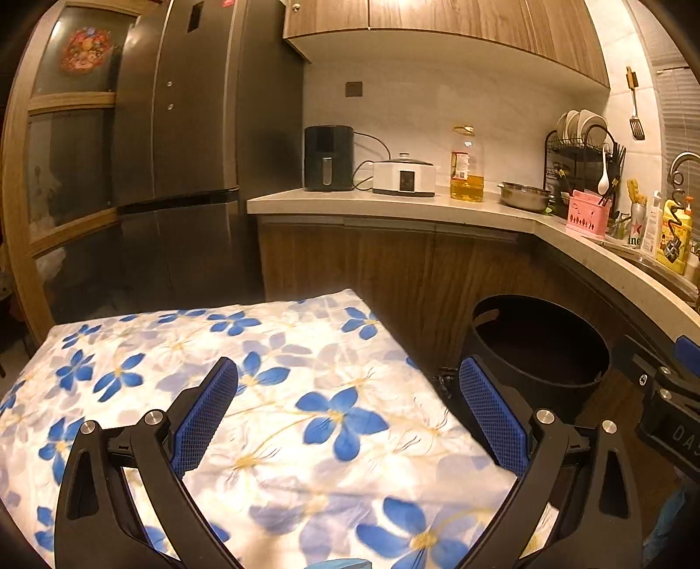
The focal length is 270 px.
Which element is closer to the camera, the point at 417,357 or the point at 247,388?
the point at 247,388

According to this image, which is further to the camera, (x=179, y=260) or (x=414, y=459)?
(x=179, y=260)

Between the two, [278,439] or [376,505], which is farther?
[278,439]

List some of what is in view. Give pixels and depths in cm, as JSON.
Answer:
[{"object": "tall fridge", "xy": [184, 144], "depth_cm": 68.5}, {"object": "flowered cloth", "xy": [266, 416], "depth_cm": 25.4}, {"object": "bin", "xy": [538, 346], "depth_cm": 37.9}]

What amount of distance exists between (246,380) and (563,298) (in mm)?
744

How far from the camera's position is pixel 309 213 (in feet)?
2.759

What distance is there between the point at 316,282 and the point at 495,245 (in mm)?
624

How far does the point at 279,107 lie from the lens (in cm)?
94.3

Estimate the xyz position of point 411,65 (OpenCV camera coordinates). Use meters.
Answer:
(0.315, -1.103, 0.989)

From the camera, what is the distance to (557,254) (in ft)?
1.944

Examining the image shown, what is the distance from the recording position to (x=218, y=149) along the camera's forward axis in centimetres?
68.1

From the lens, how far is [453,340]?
945 millimetres

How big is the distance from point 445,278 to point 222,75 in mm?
984

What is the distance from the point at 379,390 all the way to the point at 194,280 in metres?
0.856

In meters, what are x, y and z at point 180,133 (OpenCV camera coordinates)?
(-0.563, -0.512, 0.671)

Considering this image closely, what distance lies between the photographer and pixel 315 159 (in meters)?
1.037

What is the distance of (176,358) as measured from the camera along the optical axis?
1.062ft

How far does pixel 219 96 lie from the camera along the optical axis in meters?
0.607
